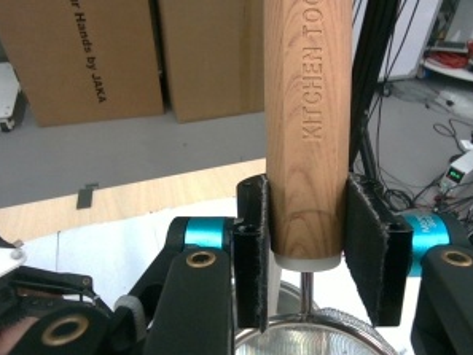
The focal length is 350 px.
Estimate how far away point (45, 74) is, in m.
1.577
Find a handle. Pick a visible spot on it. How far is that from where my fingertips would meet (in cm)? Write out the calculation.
Where the fingertips would meet: pixel (297, 210), depth: about 11.2 cm
Handle: pixel (306, 35), depth: about 8.7 cm
Ahead = object depth - fingertip depth = 8.7 - 11.2 = -2.5 cm
Right of the fingertips: about 0.0 cm
Down from the fingertips: about -4.6 cm
Total distance = sqrt(ahead^2 + right^2 + down^2) = sqrt((-2.5)^2 + 0.0^2 + (-4.6)^2) = 5.2 cm
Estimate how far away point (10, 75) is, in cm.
194.8
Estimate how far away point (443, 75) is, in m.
2.640
